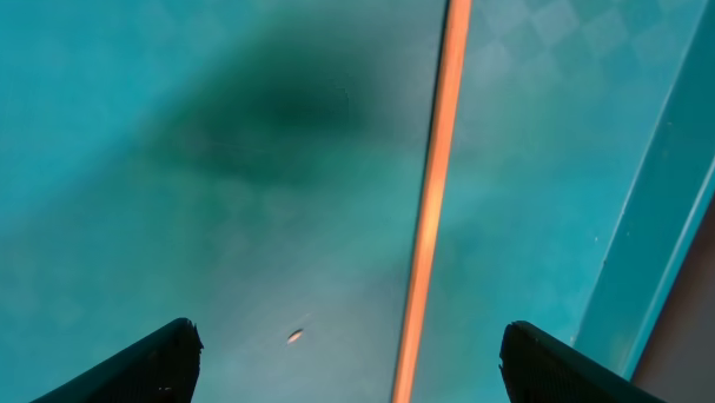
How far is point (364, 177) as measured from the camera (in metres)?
0.140

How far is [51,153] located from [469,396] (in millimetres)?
191

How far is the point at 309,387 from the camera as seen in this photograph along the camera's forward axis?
16.1 centimetres

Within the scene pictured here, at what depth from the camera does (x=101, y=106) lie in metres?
0.134

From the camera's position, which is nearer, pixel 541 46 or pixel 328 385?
pixel 541 46

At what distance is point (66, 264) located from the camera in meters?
0.148

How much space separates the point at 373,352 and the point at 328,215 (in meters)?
0.061

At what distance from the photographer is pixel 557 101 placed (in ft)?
0.441

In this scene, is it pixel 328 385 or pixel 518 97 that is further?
pixel 328 385

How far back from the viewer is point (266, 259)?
0.484 feet

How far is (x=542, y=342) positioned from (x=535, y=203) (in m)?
0.075

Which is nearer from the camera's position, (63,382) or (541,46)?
(541,46)

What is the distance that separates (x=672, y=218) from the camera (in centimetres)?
13.5

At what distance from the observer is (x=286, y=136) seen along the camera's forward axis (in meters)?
0.137

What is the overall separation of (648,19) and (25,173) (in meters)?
0.228

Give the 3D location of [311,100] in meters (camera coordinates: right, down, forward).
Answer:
(-0.016, -0.035, 0.134)

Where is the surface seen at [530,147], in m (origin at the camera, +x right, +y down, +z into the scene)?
(0.062, -0.019, 0.138)

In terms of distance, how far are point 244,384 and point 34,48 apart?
149 millimetres

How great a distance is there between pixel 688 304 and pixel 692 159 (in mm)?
54

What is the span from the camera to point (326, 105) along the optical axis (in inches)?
5.30

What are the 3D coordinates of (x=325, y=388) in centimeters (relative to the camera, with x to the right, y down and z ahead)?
(-1.4, 7.9, 16.1)
